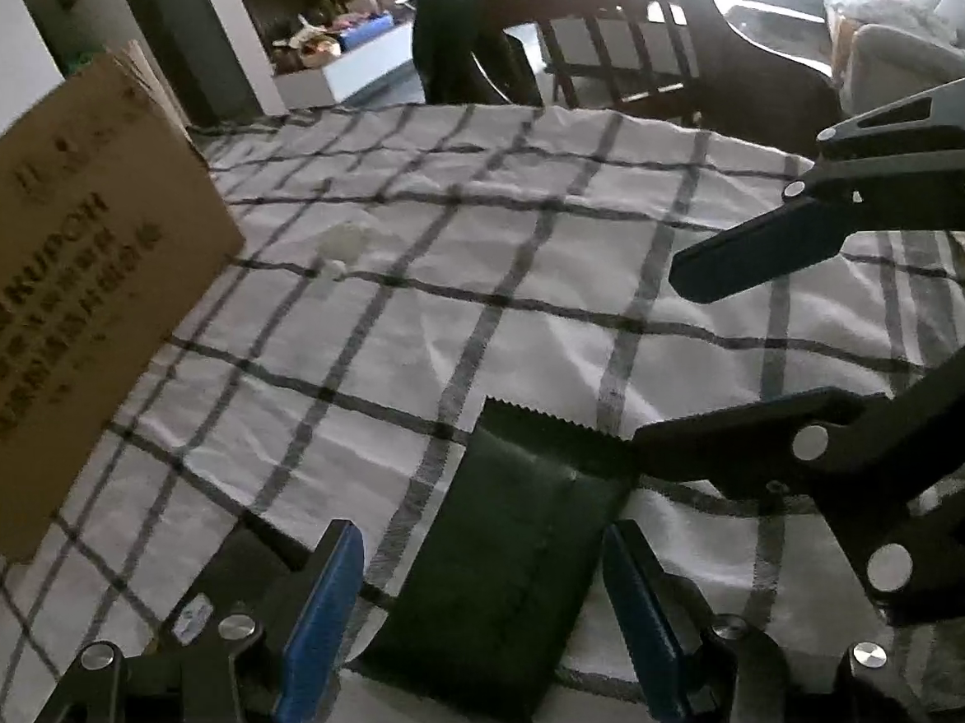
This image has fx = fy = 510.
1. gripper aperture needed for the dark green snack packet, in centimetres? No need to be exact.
around 5 centimetres
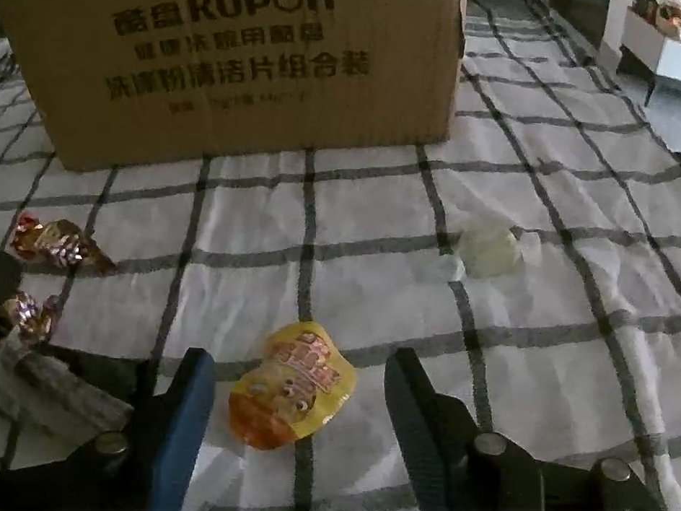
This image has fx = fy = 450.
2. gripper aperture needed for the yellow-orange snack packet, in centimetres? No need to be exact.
around 3 centimetres
